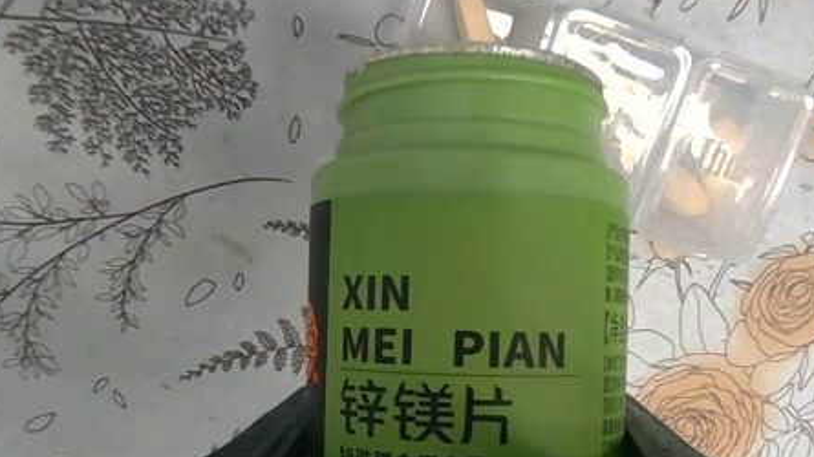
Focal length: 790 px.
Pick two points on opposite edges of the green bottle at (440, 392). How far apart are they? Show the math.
Real size ≈ 4.4 cm
Endpoints: (311, 390), (623, 396)
Size in pixels = sqrt((623 - 311)^2 + (396 - 390)^2) = 312 px
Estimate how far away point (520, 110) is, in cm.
10.4
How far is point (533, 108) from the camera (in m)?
0.105
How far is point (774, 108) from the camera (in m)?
0.183
